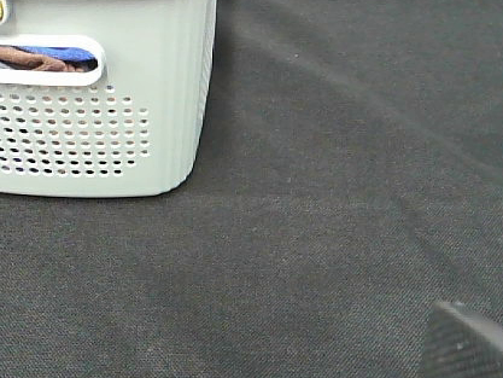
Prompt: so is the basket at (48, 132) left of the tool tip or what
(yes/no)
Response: Yes.

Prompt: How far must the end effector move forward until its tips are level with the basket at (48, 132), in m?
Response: Moving straight along its axis, the tool tip reaches the level of the basket at (48, 132) after 0.288 metres.

